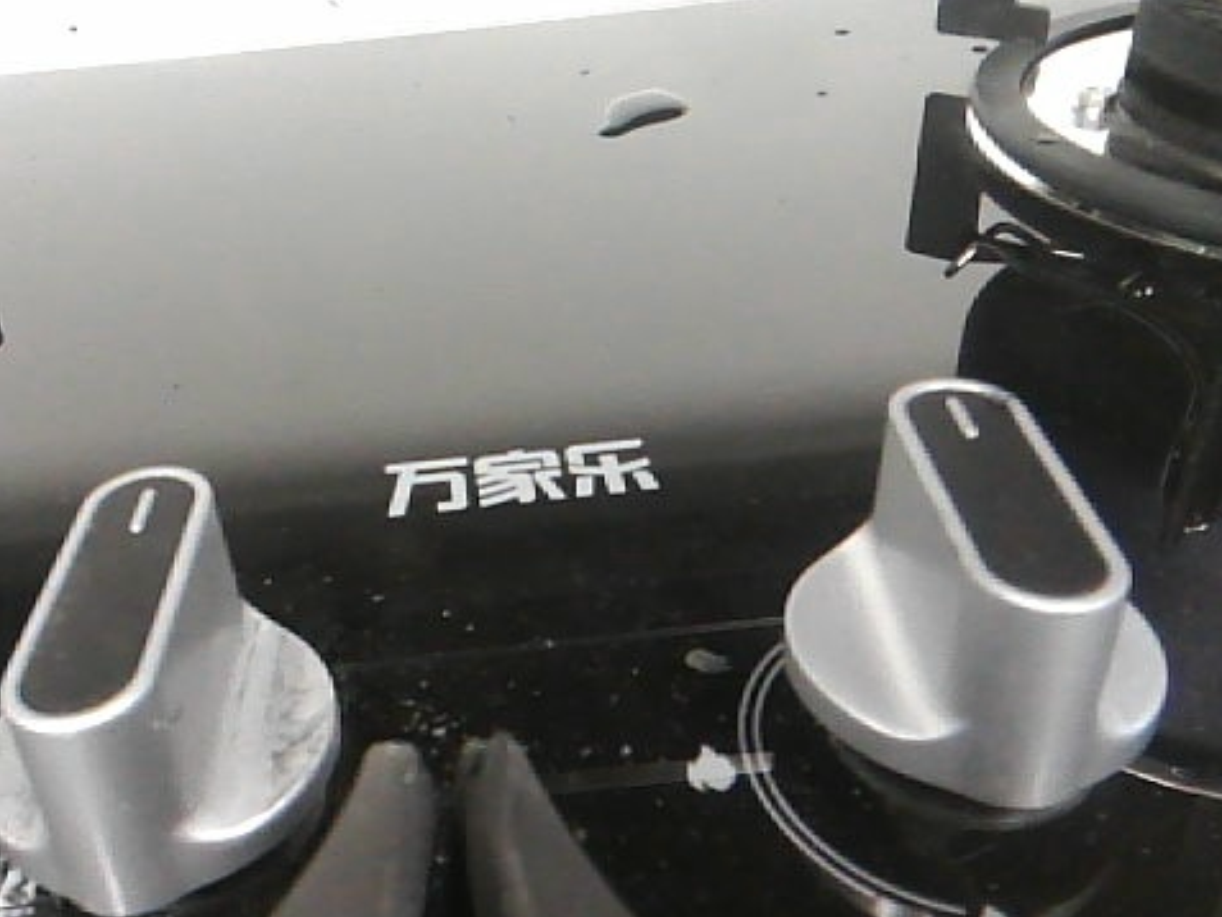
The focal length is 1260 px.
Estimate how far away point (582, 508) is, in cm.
21.9
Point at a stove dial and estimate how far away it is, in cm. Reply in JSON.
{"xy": [972, 649], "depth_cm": 14.3}
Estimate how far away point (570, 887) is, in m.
0.078
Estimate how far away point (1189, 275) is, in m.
0.260
